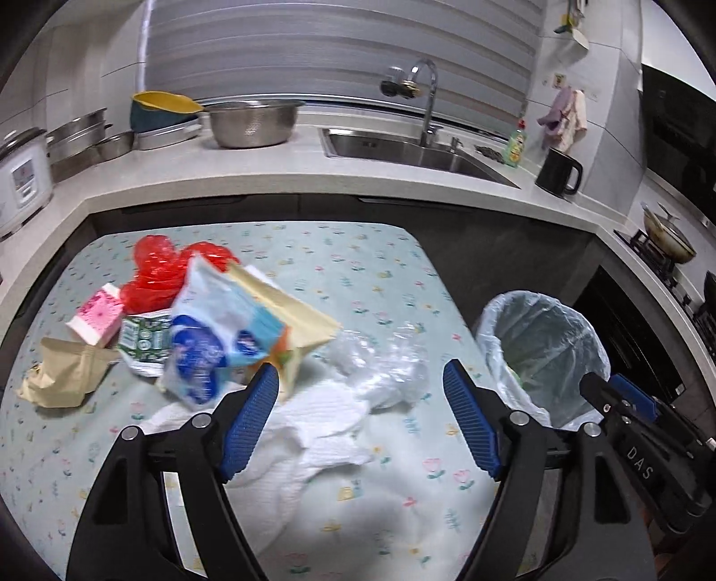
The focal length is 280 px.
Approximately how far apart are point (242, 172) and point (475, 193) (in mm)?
488

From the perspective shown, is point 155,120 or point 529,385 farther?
point 155,120

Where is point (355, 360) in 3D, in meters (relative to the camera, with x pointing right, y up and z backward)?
(-0.003, -0.068, -0.260)

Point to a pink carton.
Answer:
[96, 315]

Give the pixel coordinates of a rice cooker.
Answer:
[18, 179]

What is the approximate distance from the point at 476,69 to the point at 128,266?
1353mm

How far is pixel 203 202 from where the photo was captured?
1.479ft

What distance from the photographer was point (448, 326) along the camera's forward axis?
31.9cm

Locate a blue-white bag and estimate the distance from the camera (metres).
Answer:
(210, 340), 0.152 metres

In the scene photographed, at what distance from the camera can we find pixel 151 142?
1.905 ft

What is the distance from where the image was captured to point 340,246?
16.44 inches

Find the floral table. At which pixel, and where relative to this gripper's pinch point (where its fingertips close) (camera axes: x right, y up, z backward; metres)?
[313, 259], offset (-0.063, 0.078, -0.252)

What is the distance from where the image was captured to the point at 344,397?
18.7 cm

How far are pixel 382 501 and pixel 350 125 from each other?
1071 mm

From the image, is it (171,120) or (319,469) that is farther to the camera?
(171,120)

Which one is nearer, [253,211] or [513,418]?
[513,418]

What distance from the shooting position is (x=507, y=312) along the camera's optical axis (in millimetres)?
393

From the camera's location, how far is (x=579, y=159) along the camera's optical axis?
2.395ft

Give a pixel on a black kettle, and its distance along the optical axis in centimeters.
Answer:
[557,172], 73.5 centimeters

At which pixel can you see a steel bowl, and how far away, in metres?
(251, 123), 0.527 metres

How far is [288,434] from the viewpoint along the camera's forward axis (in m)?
0.156

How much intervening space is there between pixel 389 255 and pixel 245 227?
24.4 cm

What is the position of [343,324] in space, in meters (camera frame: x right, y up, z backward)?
(-0.017, -0.038, -0.301)
